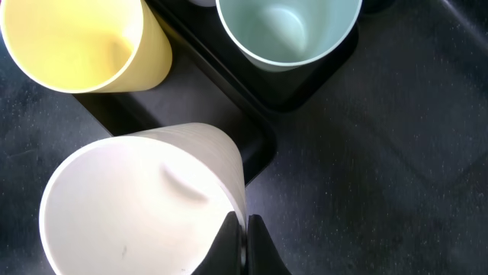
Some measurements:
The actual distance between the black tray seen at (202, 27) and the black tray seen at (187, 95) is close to 58 millimeters.
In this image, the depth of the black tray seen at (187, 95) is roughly 216 millimeters.
